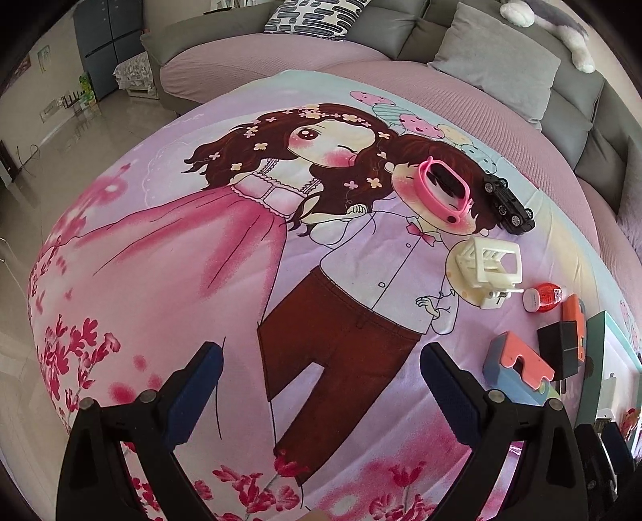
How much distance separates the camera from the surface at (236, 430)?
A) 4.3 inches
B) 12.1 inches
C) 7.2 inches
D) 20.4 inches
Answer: A) 4.3 inches
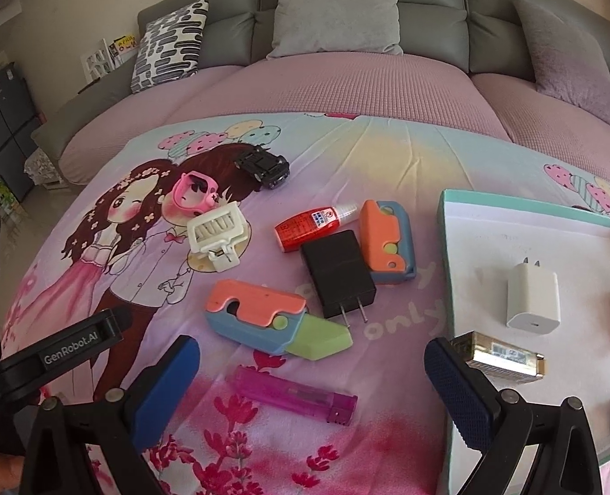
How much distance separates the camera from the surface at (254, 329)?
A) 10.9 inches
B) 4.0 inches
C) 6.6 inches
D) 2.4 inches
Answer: C) 6.6 inches
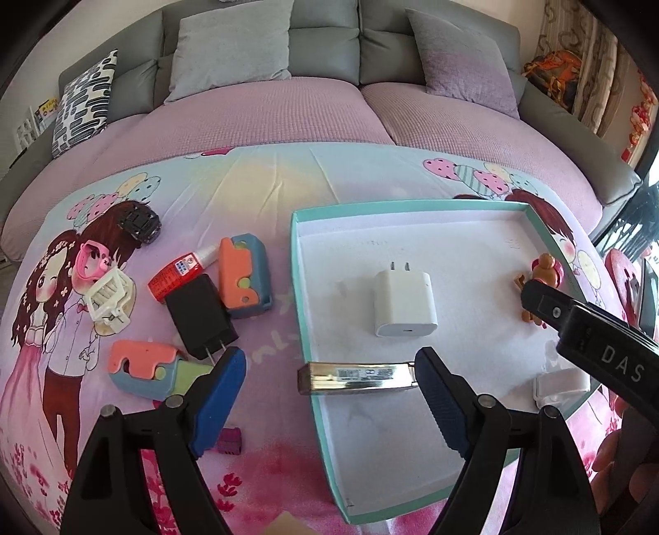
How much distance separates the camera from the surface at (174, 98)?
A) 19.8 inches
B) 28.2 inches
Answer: A) 19.8 inches
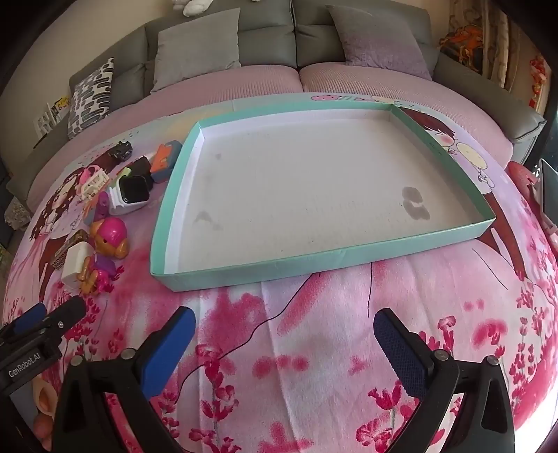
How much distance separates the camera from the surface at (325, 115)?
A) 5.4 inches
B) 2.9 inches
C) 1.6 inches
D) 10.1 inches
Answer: D) 10.1 inches
